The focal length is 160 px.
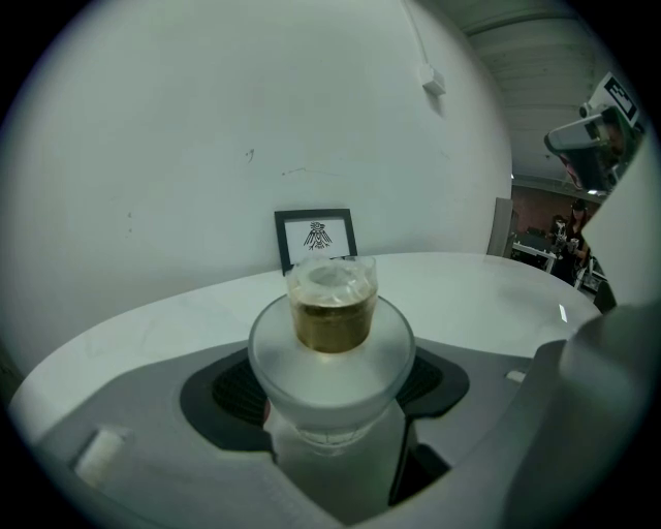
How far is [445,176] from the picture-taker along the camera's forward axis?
44.1 cm

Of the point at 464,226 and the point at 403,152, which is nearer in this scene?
the point at 403,152

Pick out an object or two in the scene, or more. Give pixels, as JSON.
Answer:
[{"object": "small frosted bottle", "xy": [331, 373]}]

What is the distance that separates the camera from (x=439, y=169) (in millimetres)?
418

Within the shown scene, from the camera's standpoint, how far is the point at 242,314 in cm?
18.5

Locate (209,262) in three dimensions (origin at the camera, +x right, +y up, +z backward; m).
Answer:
(-0.223, 0.000, -0.242)

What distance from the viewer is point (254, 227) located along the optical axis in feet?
0.856

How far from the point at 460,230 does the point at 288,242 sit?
2.448 feet

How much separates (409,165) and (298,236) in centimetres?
36.0

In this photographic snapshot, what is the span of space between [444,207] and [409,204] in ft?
0.707

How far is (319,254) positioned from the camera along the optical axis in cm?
29.4

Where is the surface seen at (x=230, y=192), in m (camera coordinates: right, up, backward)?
(-0.171, 0.119, -0.225)

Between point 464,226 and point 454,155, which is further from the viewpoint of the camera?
point 464,226

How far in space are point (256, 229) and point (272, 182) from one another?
0.090 meters

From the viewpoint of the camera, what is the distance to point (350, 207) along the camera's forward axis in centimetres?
32.9

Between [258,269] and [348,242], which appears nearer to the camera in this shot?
[258,269]

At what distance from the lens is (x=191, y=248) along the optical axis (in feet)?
0.724

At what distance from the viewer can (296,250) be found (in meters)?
0.277
